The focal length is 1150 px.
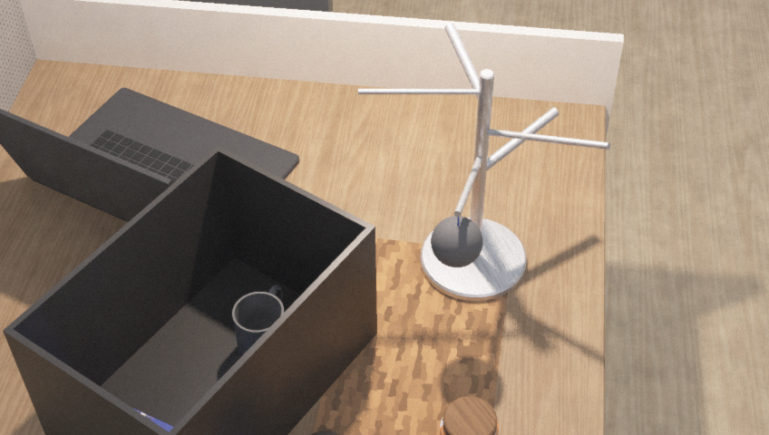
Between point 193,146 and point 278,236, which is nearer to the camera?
point 278,236

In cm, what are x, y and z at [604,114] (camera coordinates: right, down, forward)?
(36.5, -17.1, 191.2)

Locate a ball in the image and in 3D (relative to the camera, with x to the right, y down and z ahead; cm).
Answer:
[456, 242], at (9.0, 3.1, 144.2)

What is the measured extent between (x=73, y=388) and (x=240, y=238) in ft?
1.327

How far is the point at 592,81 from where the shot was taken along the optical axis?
74.52 inches

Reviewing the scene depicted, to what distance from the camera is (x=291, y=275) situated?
5.351ft

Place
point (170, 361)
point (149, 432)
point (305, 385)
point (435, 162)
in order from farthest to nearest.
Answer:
point (435, 162), point (170, 361), point (305, 385), point (149, 432)

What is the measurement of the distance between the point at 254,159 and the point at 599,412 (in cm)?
67.7

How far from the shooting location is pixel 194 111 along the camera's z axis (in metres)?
1.925

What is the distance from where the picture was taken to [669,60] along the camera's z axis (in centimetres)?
315.9

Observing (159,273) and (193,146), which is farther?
(193,146)

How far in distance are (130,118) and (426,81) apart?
1.627 feet

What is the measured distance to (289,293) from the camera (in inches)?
65.01

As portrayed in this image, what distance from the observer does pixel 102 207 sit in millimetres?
1754

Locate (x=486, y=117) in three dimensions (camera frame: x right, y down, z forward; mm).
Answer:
(131, -128, 1475)

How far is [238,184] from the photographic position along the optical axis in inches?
61.51

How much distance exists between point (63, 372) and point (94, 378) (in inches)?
8.98

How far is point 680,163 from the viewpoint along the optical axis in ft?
9.457
